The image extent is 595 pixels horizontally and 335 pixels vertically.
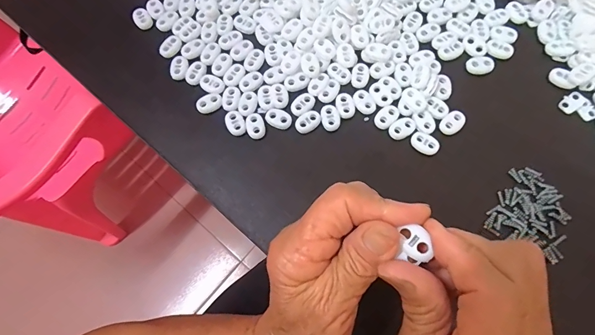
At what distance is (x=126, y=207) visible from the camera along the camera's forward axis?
1.101m

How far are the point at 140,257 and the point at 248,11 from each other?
95.8cm

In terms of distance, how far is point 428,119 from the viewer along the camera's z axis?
29.3 cm

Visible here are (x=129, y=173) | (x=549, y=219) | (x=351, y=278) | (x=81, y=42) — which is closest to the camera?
(x=351, y=278)

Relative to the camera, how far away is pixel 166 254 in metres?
1.075

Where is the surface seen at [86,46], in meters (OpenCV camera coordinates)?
(-0.327, -0.188, 0.557)

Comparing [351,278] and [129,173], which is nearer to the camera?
[351,278]

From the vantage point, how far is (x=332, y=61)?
313mm

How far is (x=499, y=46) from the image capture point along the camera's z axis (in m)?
0.310

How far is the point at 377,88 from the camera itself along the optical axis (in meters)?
0.304

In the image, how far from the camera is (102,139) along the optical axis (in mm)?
708

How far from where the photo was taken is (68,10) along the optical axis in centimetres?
46.2

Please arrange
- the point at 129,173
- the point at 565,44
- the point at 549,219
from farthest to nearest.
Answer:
the point at 129,173
the point at 565,44
the point at 549,219

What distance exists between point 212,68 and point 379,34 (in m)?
0.149

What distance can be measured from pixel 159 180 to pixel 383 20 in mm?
954

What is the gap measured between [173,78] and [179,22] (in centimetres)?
5.7

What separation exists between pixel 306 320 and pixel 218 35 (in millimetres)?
260

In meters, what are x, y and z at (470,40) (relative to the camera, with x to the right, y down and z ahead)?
(0.151, -0.111, 0.313)

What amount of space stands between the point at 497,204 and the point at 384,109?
0.114 meters

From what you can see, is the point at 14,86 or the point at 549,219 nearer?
the point at 549,219

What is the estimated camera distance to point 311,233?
0.176 metres

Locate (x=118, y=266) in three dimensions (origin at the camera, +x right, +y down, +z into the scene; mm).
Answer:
(-542, 299, 1090)
